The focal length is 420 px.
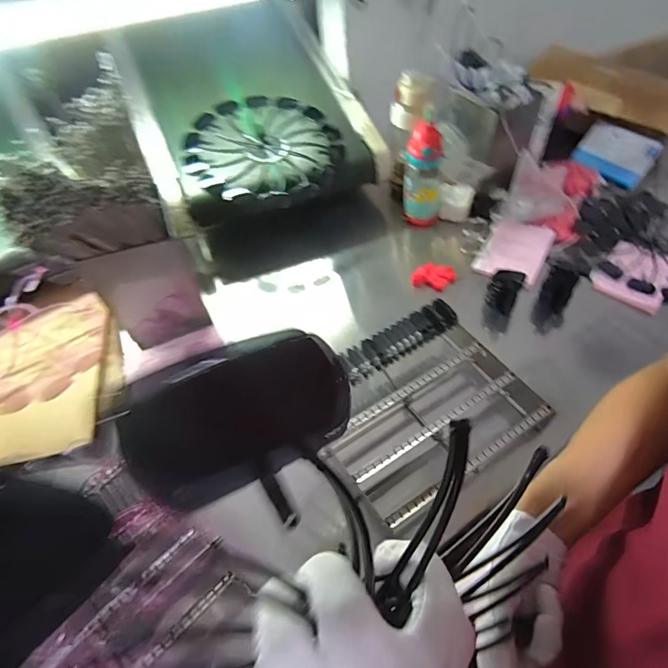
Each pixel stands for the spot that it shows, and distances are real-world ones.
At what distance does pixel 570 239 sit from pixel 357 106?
0.570 meters

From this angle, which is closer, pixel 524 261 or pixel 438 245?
pixel 524 261

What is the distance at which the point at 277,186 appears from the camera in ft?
2.996

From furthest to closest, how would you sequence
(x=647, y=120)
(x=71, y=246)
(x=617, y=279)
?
1. (x=647, y=120)
2. (x=617, y=279)
3. (x=71, y=246)

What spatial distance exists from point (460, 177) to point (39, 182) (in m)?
0.778

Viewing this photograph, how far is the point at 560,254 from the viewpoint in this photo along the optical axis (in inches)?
35.16

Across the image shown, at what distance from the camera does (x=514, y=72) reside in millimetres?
937

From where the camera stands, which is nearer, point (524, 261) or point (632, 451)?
point (632, 451)

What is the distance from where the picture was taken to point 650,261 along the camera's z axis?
2.768 ft

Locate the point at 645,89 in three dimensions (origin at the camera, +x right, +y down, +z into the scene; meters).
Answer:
(0.820, -0.635, 1.098)

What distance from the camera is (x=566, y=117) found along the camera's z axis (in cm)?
104.5

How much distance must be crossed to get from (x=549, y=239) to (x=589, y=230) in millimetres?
98

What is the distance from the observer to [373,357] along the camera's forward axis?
26.47 inches

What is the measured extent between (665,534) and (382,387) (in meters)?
0.545

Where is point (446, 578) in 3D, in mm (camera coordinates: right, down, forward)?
(51, 111, 175)

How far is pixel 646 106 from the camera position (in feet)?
3.470

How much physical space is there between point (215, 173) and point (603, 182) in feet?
3.055

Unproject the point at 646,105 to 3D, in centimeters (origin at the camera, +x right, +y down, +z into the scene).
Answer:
(80.1, -57.6, 106.2)

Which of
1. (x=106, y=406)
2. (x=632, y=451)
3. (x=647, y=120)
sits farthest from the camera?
(x=647, y=120)

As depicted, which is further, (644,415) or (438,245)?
(438,245)

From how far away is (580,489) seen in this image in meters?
0.331

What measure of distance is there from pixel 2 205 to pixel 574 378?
62.21 inches

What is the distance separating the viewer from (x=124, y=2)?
1.554 meters
